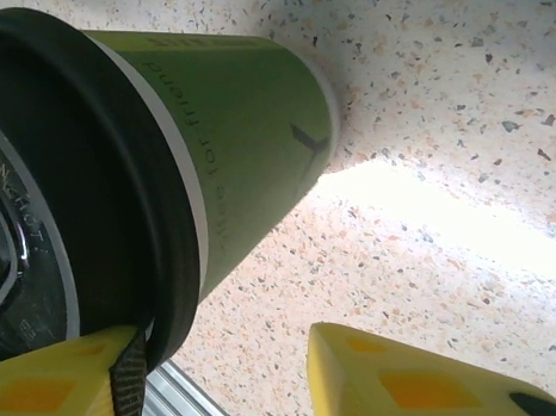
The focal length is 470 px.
Q: To put the lid located at x=11, y=191 at the cup located at x=238, y=119, which way in the frame must it move? Answer with up or down.
A: Up
Q: in this photo, which way does the cup located at x=238, y=119 have to slide to end up at the lid located at x=11, y=191: right or left?
A: Left
Q: If the camera-carrying gripper advances 0.02 m, do the fingertips travel past the point even with the cup located at x=238, y=119?
A: No
